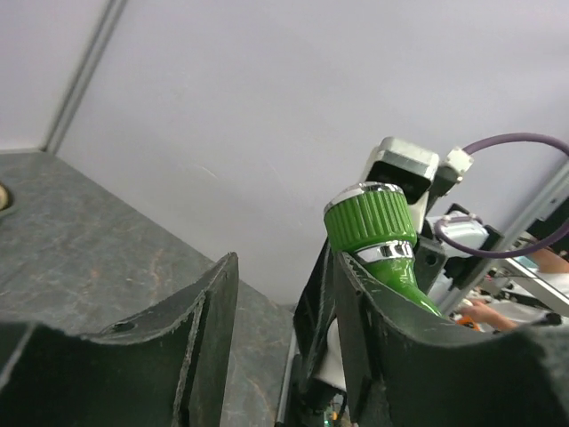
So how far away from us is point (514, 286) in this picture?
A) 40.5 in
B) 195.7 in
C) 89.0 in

A

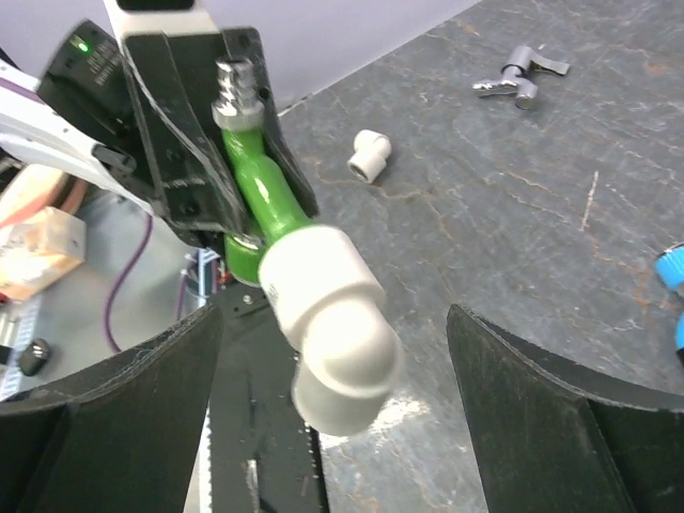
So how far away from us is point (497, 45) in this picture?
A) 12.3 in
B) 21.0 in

B

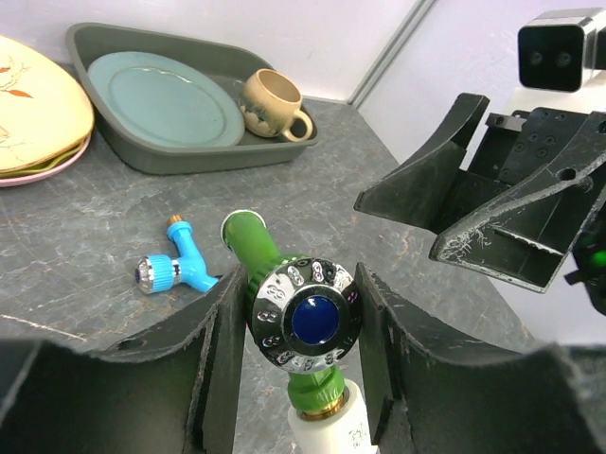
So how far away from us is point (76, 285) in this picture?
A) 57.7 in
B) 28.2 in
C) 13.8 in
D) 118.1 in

C

